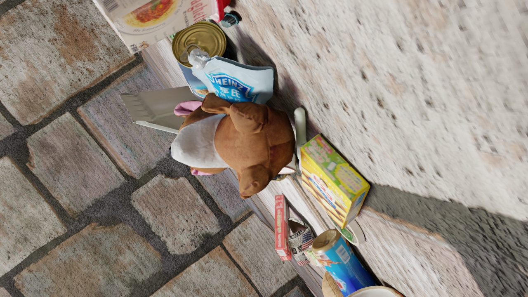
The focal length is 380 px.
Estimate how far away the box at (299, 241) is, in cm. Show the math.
Edge pixels: (300, 220), (300, 265)
True size: about 11.7 cm
Size in pixels = 265 - 220 = 45 px
Depth = focal length * true size / size in pixels = 380 * 11.7 / 45 = 98.8 cm
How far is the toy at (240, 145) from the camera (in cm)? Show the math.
Edge pixels: (185, 116), (287, 165)
True size: about 15.0 cm
Size in pixels = sqrt((287 - 185)^2 + (165 - 116)^2) = 113 px
Depth = focal length * true size / size in pixels = 380 * 15.0 / 113 = 50.4 cm
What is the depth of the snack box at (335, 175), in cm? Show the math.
Edge pixels: (300, 148), (360, 209)
True size: about 11.0 cm
Size in pixels = sqrt((360 - 300)^2 + (209 - 148)^2) = 86 px
Depth = focal length * true size / size in pixels = 380 * 11.0 / 86 = 48.6 cm
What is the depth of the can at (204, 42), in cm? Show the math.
Edge pixels: (201, 21), (201, 99)
True size: about 11.7 cm
Size in pixels = 99 - 21 = 78 px
Depth = focal length * true size / size in pixels = 380 * 11.7 / 78 = 57.0 cm
